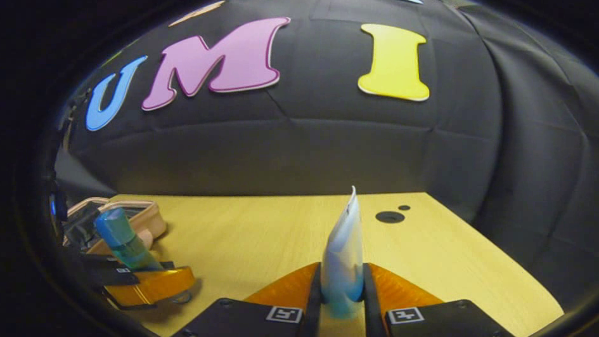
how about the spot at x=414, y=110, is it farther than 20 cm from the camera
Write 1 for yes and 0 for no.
1
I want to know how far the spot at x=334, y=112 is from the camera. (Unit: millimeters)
408 mm.
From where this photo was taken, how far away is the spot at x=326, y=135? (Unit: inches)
16.8 in.
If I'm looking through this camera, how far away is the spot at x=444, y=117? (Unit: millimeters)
392 mm.
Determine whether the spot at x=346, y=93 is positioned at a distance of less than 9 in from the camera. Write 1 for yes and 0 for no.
0
